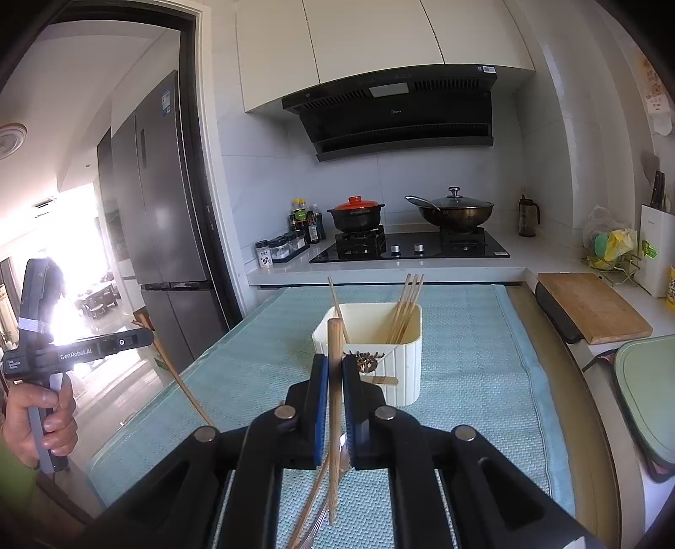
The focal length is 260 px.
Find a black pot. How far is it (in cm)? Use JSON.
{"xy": [350, 220], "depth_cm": 102.8}
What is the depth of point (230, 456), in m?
0.063
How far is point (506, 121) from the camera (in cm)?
84.6
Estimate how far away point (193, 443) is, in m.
0.060
